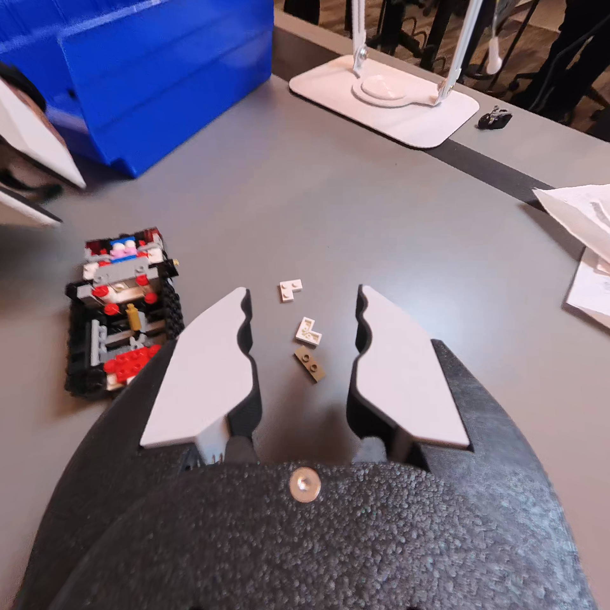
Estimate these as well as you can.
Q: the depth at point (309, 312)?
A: 185 millimeters.
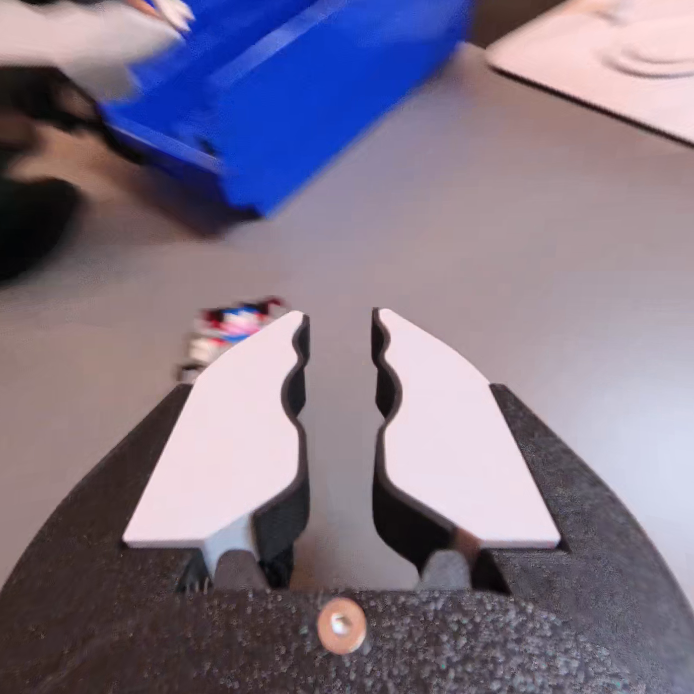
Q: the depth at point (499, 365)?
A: 209 millimeters.
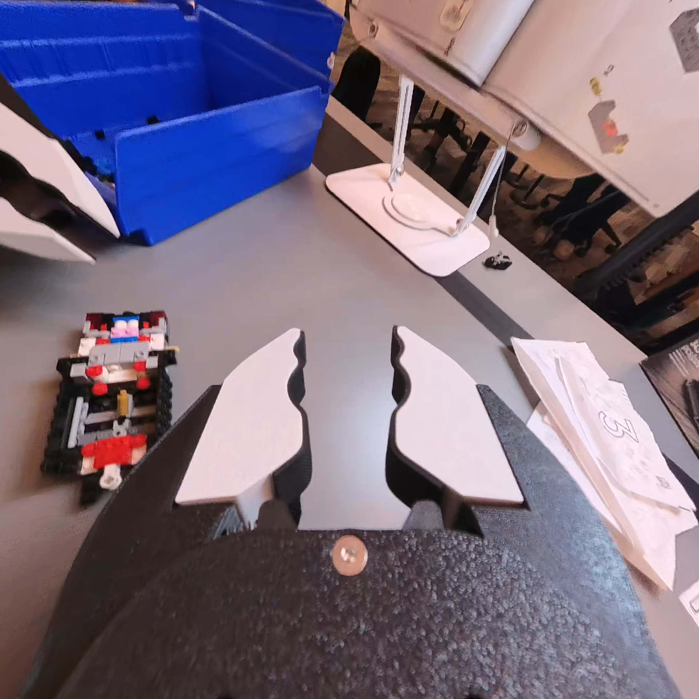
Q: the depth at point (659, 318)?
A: 1497 millimeters.
